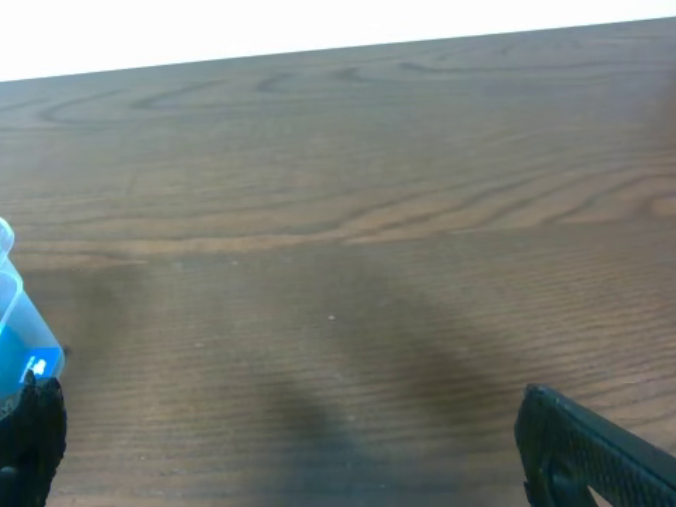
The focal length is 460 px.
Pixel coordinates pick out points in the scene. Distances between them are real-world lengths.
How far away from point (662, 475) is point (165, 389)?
0.751 ft

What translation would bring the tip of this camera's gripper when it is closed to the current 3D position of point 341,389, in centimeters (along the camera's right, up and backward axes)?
(1.1, -3.8, -15.1)

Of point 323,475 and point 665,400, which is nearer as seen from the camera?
point 323,475

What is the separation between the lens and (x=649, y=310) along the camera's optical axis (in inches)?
11.21

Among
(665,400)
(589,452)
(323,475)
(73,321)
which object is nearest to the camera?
(589,452)

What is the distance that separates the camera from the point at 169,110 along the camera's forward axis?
46.0 cm

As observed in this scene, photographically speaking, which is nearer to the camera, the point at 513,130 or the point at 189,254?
the point at 189,254

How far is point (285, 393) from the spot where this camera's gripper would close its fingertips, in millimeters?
156

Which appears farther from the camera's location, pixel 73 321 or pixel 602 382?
pixel 73 321

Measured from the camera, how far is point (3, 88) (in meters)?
0.508

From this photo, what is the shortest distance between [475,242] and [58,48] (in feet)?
1.704

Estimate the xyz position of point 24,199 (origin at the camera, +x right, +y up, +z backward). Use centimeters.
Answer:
(-26.6, 4.6, -36.0)

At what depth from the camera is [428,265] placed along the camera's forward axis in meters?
0.309

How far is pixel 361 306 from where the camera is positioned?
0.934 ft

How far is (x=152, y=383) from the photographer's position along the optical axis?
0.245m

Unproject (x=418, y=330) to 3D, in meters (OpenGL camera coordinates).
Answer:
(0.046, -0.045, -0.273)

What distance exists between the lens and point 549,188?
14.43 inches

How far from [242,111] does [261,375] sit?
0.982ft

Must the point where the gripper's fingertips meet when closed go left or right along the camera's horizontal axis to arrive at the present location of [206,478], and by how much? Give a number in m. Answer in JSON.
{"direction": "left", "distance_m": 0.053}

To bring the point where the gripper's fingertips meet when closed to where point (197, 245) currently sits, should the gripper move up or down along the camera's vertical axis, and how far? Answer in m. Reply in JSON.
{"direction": "up", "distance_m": 0.040}

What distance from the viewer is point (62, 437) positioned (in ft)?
0.295

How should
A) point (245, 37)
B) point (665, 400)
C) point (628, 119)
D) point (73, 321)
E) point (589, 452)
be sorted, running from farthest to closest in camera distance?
point (245, 37) > point (628, 119) > point (73, 321) > point (665, 400) > point (589, 452)

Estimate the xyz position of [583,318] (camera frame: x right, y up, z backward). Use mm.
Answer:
(141, -38, -280)

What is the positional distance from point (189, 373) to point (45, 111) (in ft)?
1.275

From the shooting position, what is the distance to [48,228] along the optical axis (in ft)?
1.096

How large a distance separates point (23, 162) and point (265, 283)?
0.286m
